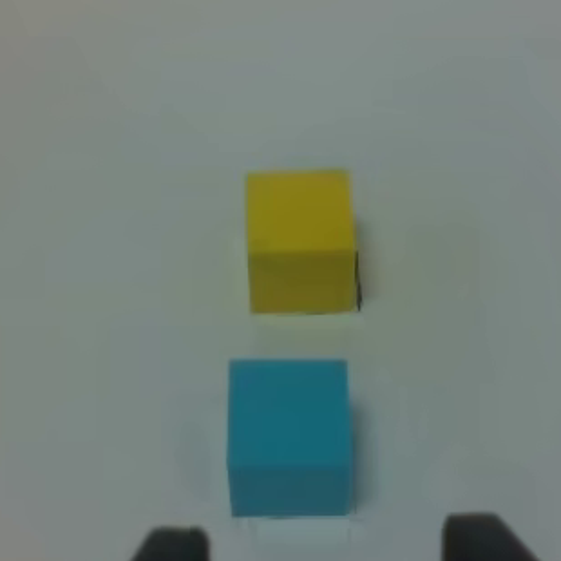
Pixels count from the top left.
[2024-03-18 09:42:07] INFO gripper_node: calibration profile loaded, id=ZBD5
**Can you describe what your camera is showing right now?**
I see a yellow block and a blue block on a plain, pale grey surface, with the blue one nearer the bottom of the view. Two dark, blurry shapes at the bottom edge look like the tips of my gripper.

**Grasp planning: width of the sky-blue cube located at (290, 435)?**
4.1 cm

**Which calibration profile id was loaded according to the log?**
The loaded calibration profile id was ZBD5.

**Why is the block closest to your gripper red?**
It's actually blue.

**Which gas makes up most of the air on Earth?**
Nitrogen.

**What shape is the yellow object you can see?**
It is shaped like a cube.

